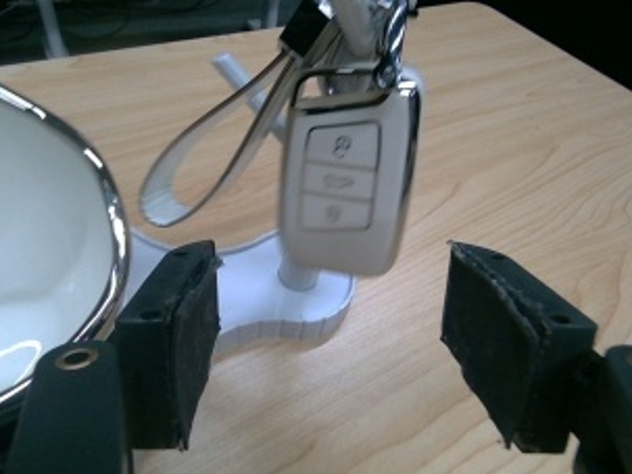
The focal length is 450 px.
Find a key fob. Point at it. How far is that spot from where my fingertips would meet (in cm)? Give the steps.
Where the fingertips would meet: at (326, 281), depth ≈ 11.4 cm
Key fob: at (351, 143), depth ≈ 12.8 cm
Ahead = object depth - fingertip depth = 12.8 - 11.4 = 1.4 cm
Right of the fingertips ≈ 0.8 cm
Down from the fingertips ≈ -3.8 cm
Total distance = sqrt(ahead^2 + right^2 + down^2) = sqrt(1.4^2 + 0.8^2 + (-3.8)^2) = 4.1 cm
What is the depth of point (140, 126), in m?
0.303
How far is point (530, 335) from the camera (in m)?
0.073
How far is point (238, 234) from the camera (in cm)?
25.7
